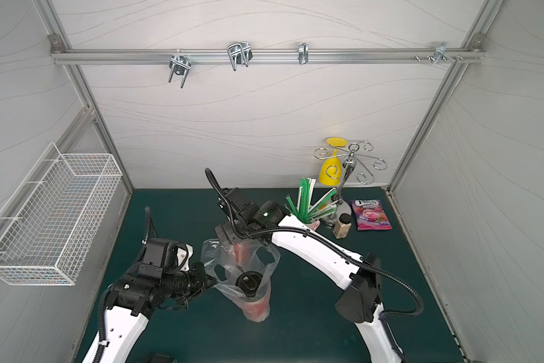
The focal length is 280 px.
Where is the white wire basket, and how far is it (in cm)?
(45, 235), 69.4 cm
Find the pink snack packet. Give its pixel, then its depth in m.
(370, 215), 1.119 m
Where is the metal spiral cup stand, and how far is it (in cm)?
(339, 206), 110.6 cm
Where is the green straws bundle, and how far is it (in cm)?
(306, 213), 103.2 cm
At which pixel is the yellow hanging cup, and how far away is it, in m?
(333, 164), 1.046 m
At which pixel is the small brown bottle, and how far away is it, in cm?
(342, 227), 102.0 cm
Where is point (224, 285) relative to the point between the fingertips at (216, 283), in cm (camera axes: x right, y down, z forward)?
2.2, 0.1, -1.2
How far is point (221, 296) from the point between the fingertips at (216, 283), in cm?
3.7
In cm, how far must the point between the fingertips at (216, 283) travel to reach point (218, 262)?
6.9
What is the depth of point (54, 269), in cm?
54.9
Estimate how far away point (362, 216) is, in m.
1.119
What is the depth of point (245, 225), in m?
0.623
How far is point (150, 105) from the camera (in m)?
0.966
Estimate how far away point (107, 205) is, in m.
0.748
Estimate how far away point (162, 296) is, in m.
0.529
